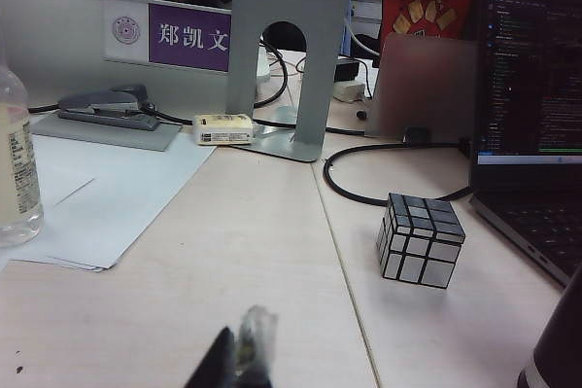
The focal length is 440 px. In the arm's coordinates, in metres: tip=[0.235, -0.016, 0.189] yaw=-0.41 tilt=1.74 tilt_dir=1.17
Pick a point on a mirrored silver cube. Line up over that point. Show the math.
Mirrored silver cube: at (420, 239)
Going straight down, the gripper lands: below the picture
Error right in the picture: about 0.139 m
Error up in the picture: about 0.252 m
Picture right, in the arm's axes = (cos(yaw), sin(yaw)) = (cos(-0.41), sin(-0.41)) = (0.917, -0.399)
Picture up, in the arm's axes = (-sin(yaw), cos(yaw)) = (0.399, 0.917)
Move = error right * picture right + error up * picture up = 0.139 * (0.917, -0.399) + 0.252 * (0.399, 0.917) = (0.228, 0.176) m
Target = tip + move = (0.235, -0.016) + (0.228, 0.176) = (0.463, 0.160) m
Length of the move = sqrt(0.228^2 + 0.176^2) = 0.288 m
Lined up already (within 0.02 m)? 0.288 >= 0.02, so no
